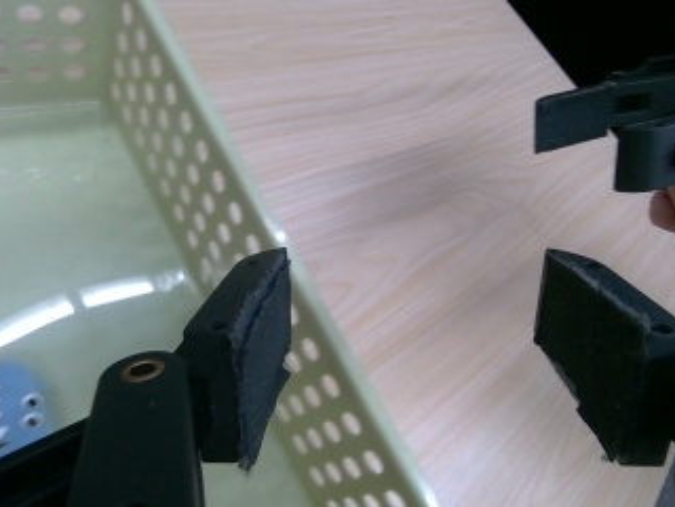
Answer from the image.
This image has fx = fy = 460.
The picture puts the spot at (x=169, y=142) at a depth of 20.8 centimeters.
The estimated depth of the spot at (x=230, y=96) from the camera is 30.2 centimeters.
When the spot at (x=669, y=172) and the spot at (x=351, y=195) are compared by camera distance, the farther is the spot at (x=351, y=195).
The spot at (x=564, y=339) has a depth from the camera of 8.5 centimeters.
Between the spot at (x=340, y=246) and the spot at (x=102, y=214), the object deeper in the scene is the spot at (x=340, y=246).
